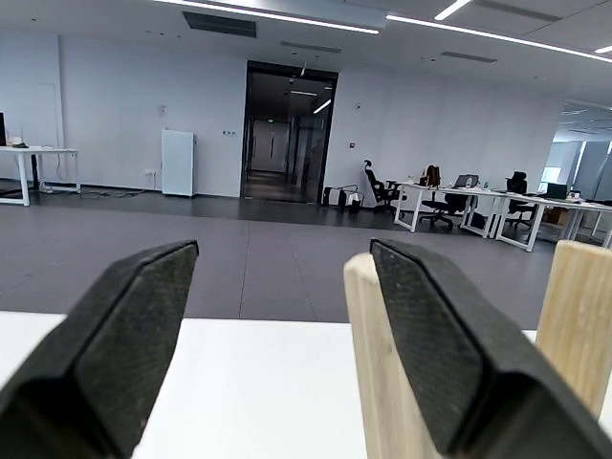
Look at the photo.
viewer distance to the spot at pixel 125,333 ... 66 millimetres
lens-to-spot at pixel 85,313 distance ... 62 millimetres
closer to camera (the spot at pixel 106,292 vs the spot at pixel 552,292) ... the spot at pixel 106,292
